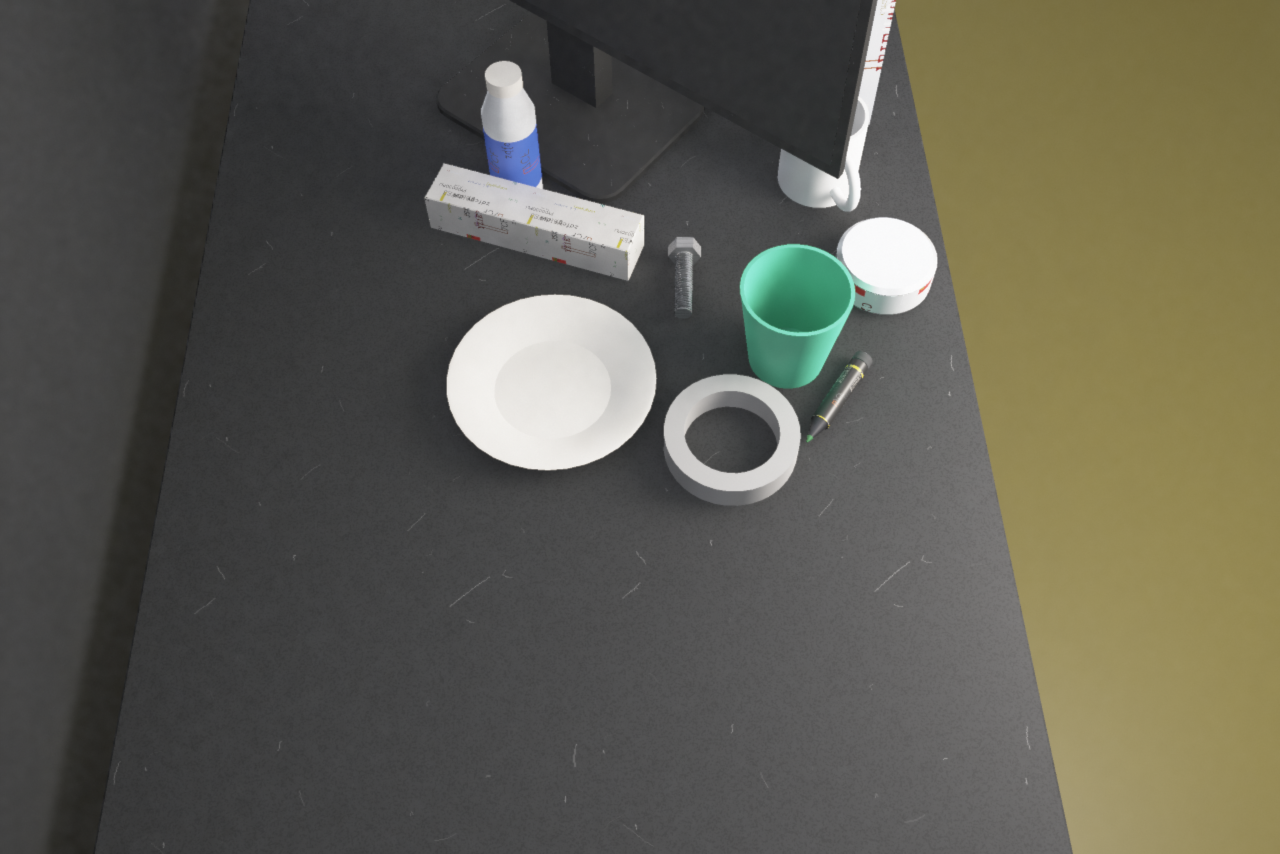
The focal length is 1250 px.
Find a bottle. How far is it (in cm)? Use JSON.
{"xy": [510, 126], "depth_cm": 105.0}
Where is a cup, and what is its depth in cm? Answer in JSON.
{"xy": [793, 305], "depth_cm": 103.7}
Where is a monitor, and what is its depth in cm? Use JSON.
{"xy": [693, 52], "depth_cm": 102.3}
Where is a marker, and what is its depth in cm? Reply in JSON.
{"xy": [839, 393], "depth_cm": 100.9}
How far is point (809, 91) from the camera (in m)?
0.969
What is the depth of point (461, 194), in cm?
108.7
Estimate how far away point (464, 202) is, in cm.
108.2
